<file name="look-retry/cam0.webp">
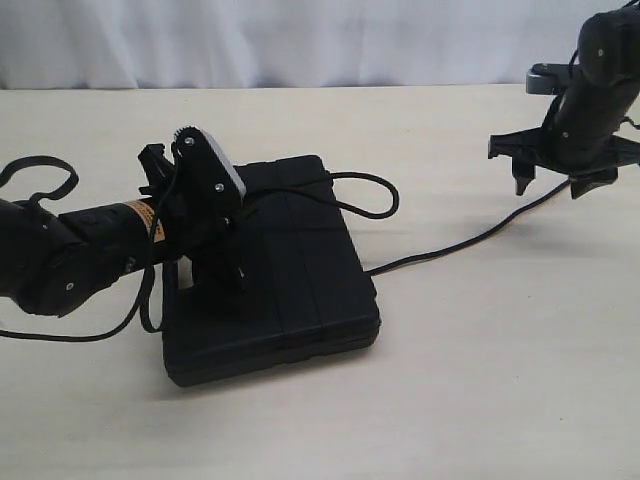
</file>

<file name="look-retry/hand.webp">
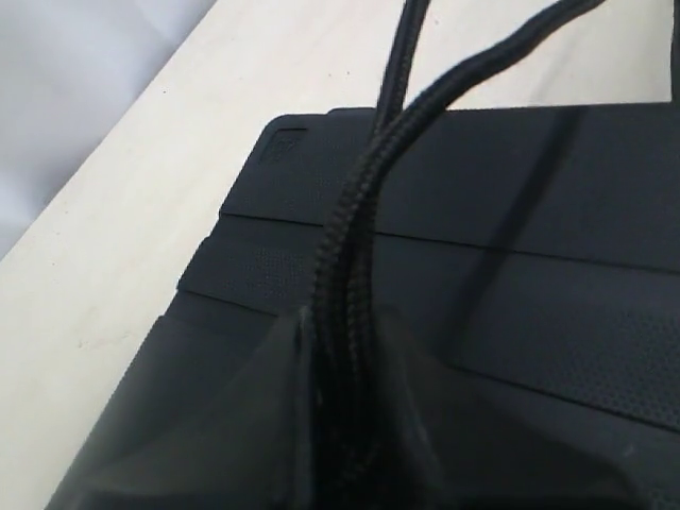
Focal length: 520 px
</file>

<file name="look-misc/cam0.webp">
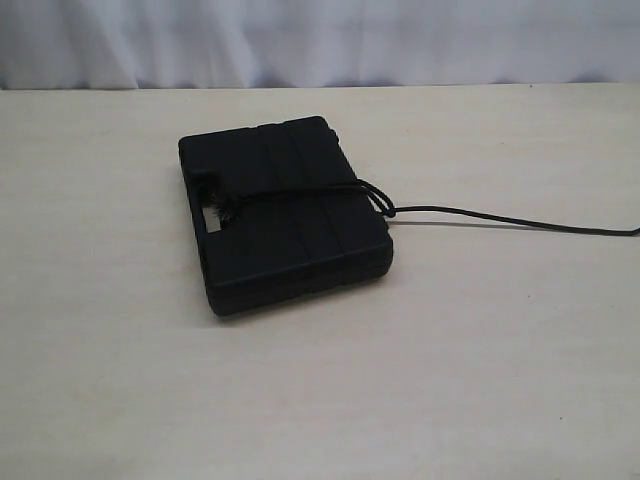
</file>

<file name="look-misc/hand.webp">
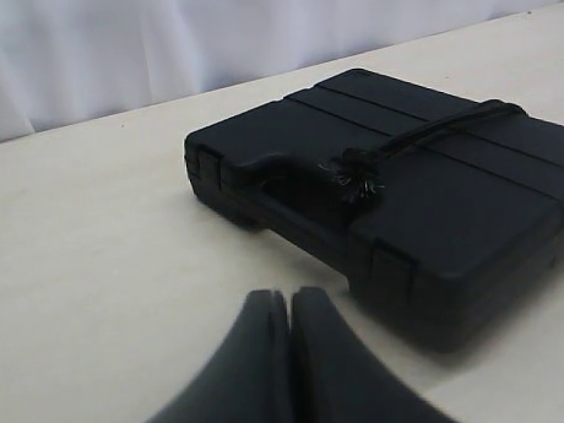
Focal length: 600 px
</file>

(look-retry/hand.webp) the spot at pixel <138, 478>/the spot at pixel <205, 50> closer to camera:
the spot at pixel <138, 478>
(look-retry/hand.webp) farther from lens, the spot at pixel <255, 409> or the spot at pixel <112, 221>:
the spot at pixel <112, 221>
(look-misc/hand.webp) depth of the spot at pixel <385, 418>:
3in
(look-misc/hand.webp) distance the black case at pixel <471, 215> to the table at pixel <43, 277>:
12in
